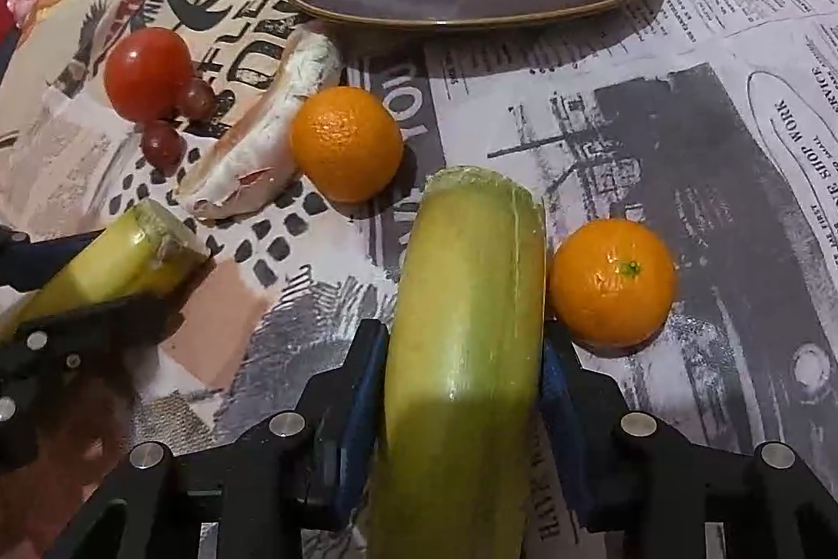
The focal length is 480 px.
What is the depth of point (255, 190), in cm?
15.4
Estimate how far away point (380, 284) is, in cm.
13.6
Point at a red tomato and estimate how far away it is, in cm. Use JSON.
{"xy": [148, 69], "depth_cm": 18.4}
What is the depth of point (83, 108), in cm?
21.9
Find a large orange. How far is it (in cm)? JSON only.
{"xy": [614, 274], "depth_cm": 10.9}
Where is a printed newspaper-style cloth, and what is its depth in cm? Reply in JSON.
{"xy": [810, 132], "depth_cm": 13.9}
